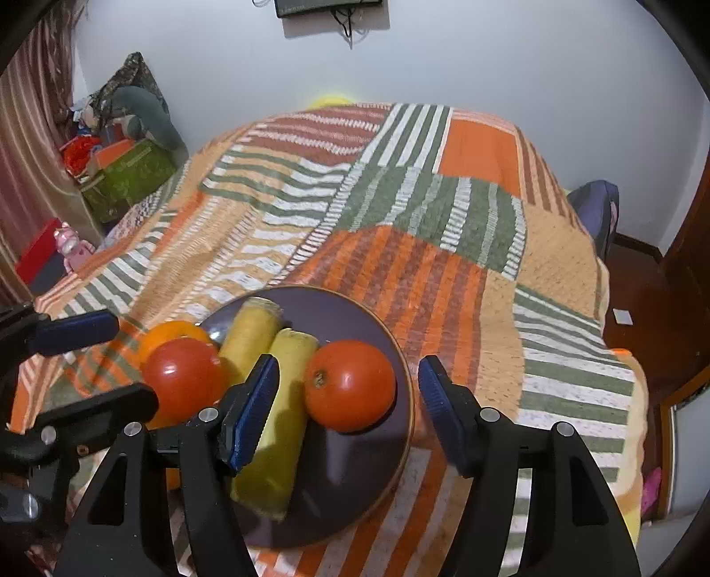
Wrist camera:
- if the fingers only open to 1 inch, is the tomato near x=349, y=385 narrow enough for them?
- Nope
- Ignoring left and right, is the dark plate near x=344, y=476 up or down from the tomato near x=349, y=385 in the picture?
- Down
